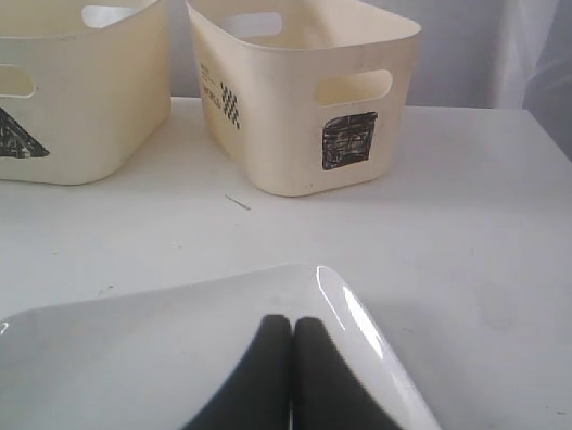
Q1. From this vantage point, how far off is the point at column 110, row 383? Give it in mm. A rough figure will do.
A1. 339 millimeters

Q2. how much further is point column 351, row 179 than point column 42, row 41 from the cam
Give it in mm. A rough figure will do.
A2. 97 millimeters

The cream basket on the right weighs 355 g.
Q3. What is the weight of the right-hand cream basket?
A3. 355 g

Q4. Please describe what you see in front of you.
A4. I'm looking at a white surface with two cream-coloured plastic baskets towards the back, each with cut-out handles and dark printed patches. A white tray-like object with a raised rim is closer to me, and the dark tips of my gripper show at the bottom of the view.

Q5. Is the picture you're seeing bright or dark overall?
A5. Fairly bright

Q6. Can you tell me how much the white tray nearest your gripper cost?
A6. I can't tell its price from the image.

